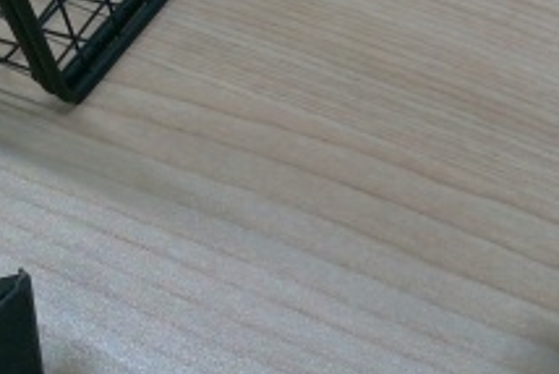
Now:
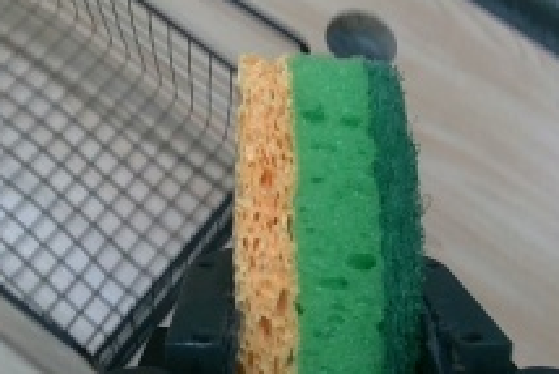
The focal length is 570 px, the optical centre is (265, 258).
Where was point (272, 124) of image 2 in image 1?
moved
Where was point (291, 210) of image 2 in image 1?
moved
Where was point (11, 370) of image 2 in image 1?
out of view
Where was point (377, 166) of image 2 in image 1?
moved
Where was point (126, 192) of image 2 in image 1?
out of view
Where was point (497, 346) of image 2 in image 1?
on the gripper
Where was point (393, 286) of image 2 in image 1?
moved
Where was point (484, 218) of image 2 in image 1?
out of view
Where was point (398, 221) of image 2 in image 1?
moved
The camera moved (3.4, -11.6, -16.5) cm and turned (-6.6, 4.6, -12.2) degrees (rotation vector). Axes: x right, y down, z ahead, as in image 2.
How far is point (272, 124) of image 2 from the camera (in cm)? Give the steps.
In image 1: it moved, so can't triangulate
Depth by eye ≈ 8.5 cm
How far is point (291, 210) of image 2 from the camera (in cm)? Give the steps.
In image 1: it moved, so can't triangulate
Depth by eye ≈ 8.1 cm
